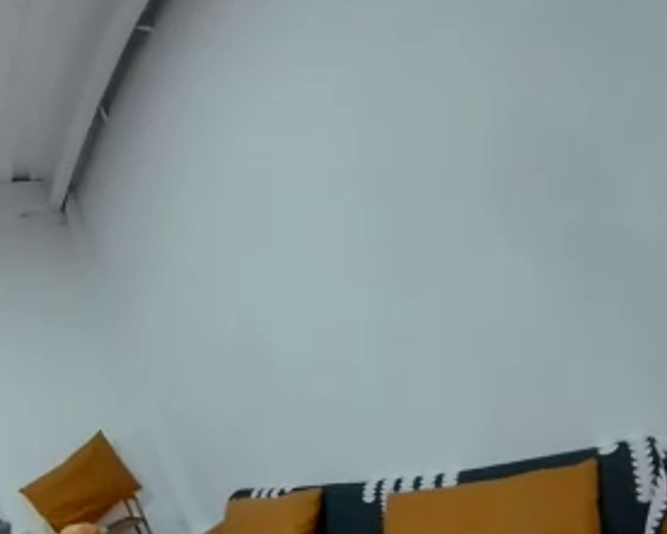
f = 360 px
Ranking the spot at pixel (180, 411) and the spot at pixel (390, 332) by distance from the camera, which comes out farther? the spot at pixel (180, 411)
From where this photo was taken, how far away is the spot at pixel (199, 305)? approx. 1.42 metres
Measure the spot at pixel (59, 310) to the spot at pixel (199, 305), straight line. approx. 1.14 metres
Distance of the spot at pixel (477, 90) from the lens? approx. 0.86 metres
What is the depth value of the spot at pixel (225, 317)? approx. 1.34 metres
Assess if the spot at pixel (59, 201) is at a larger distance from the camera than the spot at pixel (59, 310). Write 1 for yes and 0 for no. 1
